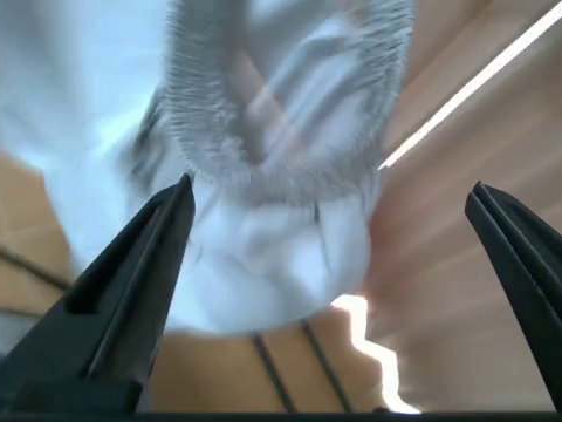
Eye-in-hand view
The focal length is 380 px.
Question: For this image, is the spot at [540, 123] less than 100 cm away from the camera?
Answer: yes

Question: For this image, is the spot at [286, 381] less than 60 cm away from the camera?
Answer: no

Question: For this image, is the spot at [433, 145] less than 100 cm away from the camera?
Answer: yes

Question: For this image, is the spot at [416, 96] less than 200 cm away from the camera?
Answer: yes

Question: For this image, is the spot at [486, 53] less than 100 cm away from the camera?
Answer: yes

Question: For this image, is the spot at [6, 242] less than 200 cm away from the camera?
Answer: yes

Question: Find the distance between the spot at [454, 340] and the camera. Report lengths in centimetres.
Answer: 98.8 cm

